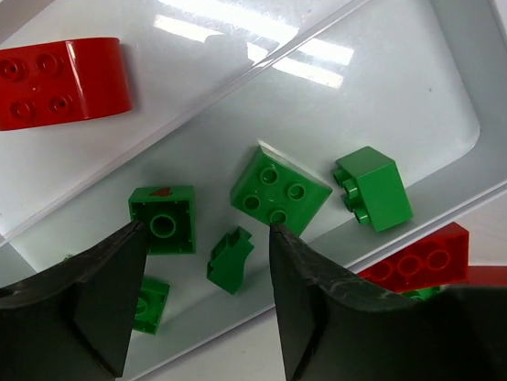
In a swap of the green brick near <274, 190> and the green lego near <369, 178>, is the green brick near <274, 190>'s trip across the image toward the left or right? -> right
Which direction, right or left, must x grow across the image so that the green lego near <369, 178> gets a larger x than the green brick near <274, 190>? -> right
